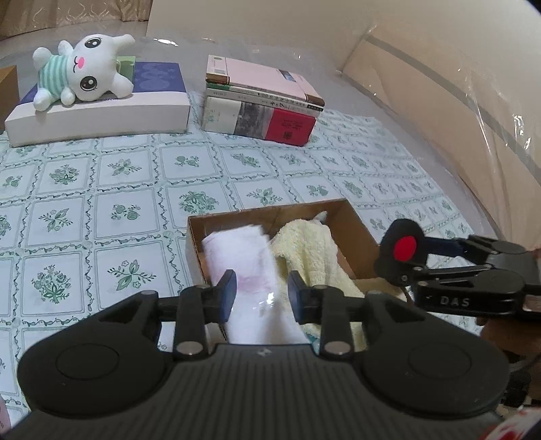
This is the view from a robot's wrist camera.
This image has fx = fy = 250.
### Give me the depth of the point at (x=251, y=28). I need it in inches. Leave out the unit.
40.8

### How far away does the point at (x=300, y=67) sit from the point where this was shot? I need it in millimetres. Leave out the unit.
1075

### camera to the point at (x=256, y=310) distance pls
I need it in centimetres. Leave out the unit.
18.6

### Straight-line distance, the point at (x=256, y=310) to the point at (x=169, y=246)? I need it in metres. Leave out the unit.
0.141

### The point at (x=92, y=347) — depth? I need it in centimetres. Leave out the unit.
5.1

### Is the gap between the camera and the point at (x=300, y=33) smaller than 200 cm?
Yep.

